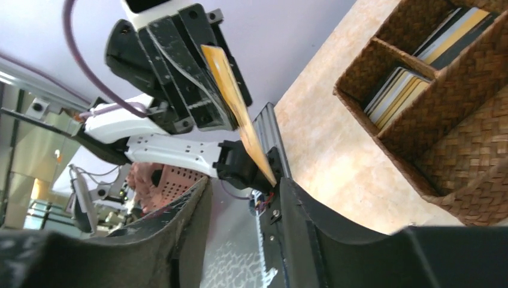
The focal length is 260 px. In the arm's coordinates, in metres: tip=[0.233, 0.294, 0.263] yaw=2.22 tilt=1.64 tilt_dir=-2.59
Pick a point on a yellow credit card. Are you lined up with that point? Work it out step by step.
Yellow credit card: pixel (214, 53)
Spot straight below the gripper: (460, 276)
Gap right in the image ≈ 0.019 m (as if seen from straight overhead; perspective puts the point's pixel left of the landing spot)
Gap up in the image ≈ 0.082 m
Image right, in the arm's axes = (cos(yaw), sin(yaw)) = (cos(2.22), sin(2.22)) = (-0.605, 0.797)
Image up, in the arm's axes = (-sin(yaw), cos(yaw)) = (-0.797, -0.605)
Move = gap right · image right + gap up · image up = 0.019 · (-0.605, 0.797) + 0.082 · (-0.797, -0.605) = (-0.077, -0.034) m
Goal = tip + move = (0.233, 0.294) + (-0.077, -0.034) = (0.156, 0.260) m
Length of the move = √((-0.077)² + (-0.034)²) = 0.084 m
Lined up (within 0.02 m)? 0.084 ≥ 0.02, so no
